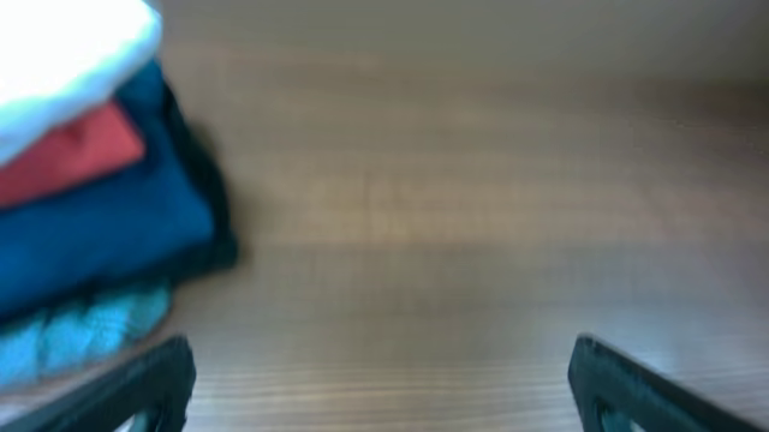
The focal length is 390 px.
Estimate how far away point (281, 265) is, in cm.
35.2
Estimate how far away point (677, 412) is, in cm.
6.2
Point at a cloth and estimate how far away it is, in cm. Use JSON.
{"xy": [89, 148], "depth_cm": 23.7}
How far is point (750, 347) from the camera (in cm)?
36.9
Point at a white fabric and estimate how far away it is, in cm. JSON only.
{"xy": [78, 43], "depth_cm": 23.6}
